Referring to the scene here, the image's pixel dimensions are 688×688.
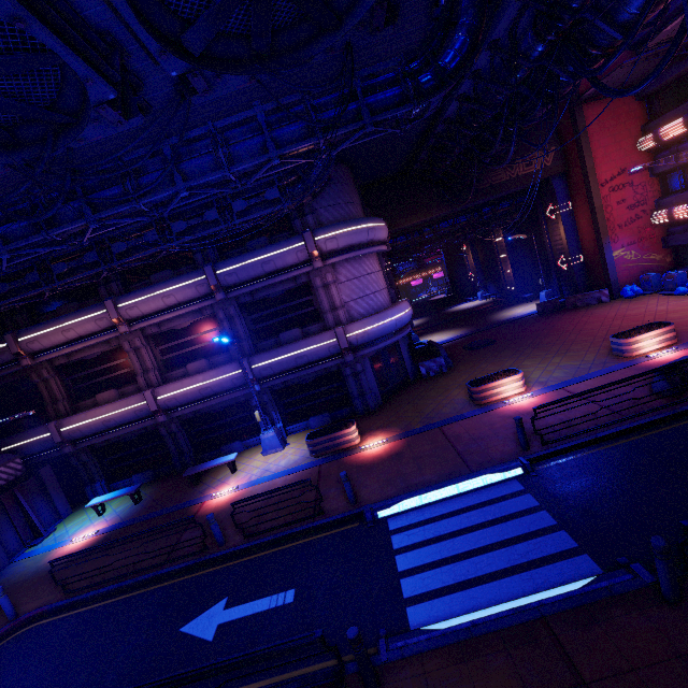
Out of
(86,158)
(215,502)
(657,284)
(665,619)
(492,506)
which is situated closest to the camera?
(665,619)

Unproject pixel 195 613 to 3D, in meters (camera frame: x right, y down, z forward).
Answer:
(-3.77, 6.82, 8.71)

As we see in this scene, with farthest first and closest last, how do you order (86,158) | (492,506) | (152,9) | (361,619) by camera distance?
(86,158) > (492,506) > (361,619) > (152,9)

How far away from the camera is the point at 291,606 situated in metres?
7.96

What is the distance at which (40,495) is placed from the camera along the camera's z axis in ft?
54.1

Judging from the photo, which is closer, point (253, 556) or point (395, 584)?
point (395, 584)

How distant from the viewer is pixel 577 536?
7.32m

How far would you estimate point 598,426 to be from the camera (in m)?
10.3

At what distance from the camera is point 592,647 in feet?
17.2

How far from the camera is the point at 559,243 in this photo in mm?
25922

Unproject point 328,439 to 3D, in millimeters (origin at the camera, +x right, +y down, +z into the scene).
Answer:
(-652, 3982, 14398)

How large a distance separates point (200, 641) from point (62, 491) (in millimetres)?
14605

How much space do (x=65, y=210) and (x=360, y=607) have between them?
39.3 feet

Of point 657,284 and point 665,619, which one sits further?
point 657,284

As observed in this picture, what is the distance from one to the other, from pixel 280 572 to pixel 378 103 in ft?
40.6

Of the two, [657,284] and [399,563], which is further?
[657,284]

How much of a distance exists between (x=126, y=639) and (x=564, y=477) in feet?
39.2

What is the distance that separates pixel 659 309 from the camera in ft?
61.0

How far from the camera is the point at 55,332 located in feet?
53.1

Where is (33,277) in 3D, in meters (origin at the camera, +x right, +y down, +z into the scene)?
(-12.16, -2.59, 13.49)

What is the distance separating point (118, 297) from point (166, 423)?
21.7 feet

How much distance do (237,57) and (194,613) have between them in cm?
1326

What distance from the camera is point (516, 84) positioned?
1262 cm
